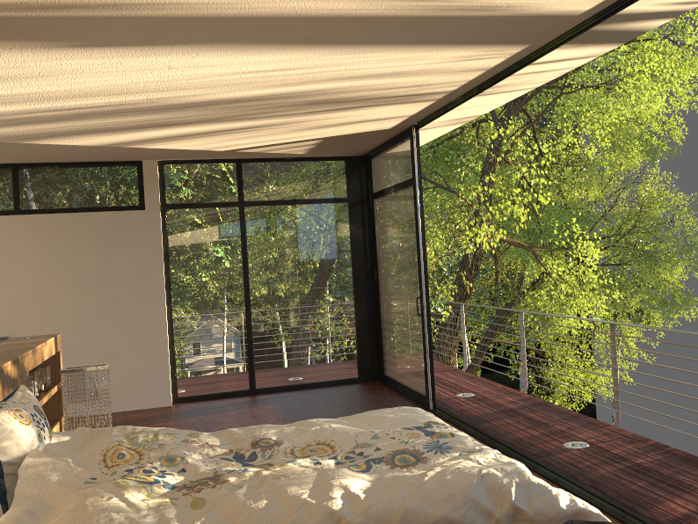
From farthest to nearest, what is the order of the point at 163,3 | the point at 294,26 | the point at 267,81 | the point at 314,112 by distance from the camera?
the point at 314,112, the point at 267,81, the point at 294,26, the point at 163,3

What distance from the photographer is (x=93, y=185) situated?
8.02m

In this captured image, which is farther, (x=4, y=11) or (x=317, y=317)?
(x=317, y=317)

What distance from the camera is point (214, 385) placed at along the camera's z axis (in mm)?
8267

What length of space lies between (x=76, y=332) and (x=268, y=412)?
2118mm

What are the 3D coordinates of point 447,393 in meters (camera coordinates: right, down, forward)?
(0.95, 1.27, 7.48)

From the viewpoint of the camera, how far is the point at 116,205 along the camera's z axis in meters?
8.06

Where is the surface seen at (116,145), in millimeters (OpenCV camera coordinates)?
(-1367, -693, 4772)

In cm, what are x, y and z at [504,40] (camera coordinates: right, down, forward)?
(79, -112, 386)

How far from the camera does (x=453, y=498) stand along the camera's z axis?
2.54 metres

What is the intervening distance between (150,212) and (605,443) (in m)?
5.01

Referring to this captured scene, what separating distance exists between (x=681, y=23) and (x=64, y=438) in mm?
12754

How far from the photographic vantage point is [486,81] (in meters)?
5.02

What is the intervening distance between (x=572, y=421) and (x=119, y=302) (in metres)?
4.58

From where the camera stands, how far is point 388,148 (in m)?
7.55

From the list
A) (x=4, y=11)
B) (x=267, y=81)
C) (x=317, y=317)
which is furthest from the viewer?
(x=317, y=317)

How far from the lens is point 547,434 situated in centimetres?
553

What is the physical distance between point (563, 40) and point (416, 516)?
276cm

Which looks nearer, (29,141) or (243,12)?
(243,12)

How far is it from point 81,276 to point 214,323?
4.46ft

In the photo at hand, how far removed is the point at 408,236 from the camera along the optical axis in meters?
7.10

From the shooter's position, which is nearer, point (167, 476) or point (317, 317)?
point (167, 476)

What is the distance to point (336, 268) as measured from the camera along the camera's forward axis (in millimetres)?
8530
